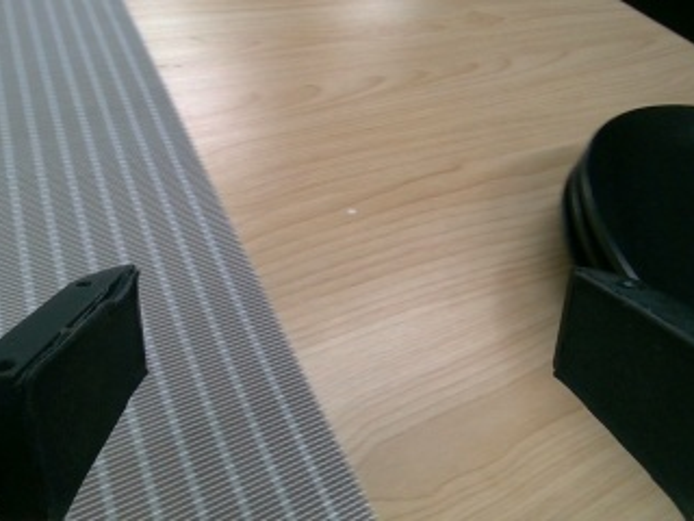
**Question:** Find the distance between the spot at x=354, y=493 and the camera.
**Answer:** 15.9cm

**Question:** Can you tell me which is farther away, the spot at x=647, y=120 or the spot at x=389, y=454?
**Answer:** The spot at x=647, y=120

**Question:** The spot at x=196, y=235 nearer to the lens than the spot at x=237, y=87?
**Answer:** Yes

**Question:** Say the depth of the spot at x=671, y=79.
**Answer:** 40.6cm

